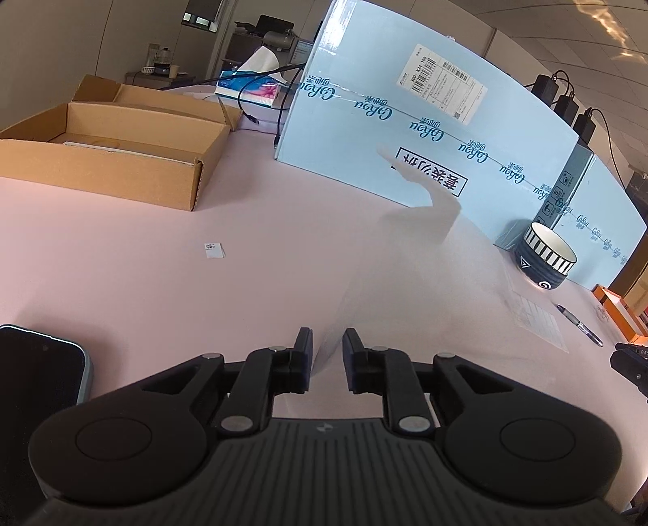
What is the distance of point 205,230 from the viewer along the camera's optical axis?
0.246 m

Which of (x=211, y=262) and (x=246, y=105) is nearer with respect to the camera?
(x=211, y=262)

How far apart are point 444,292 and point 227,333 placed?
22.5cm

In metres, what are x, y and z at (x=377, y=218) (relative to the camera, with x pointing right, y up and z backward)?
(0.070, 0.060, -0.395)

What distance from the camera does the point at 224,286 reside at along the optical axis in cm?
20.5

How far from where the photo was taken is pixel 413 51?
0.334 metres

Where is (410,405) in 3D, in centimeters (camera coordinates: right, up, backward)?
(2.1, -3.4, -6.6)

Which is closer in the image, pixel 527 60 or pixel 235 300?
pixel 235 300

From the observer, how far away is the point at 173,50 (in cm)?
208.0

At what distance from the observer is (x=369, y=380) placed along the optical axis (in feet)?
0.321

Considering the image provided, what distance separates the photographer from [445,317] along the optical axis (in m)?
0.267

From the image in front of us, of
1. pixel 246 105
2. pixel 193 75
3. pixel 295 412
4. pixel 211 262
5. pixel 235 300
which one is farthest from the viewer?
pixel 193 75

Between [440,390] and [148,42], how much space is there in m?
2.730

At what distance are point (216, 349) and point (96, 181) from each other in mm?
205

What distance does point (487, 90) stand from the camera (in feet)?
1.163

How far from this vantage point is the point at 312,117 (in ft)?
1.315

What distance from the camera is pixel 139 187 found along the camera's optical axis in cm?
23.2

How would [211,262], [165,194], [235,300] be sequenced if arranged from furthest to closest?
[165,194] > [211,262] > [235,300]

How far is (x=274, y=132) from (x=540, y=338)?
560mm

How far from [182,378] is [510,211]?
55.8cm

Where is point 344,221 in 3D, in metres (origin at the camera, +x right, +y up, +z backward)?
(0.023, 0.049, -0.351)

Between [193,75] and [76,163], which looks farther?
[193,75]

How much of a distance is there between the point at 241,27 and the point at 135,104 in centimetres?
356.5
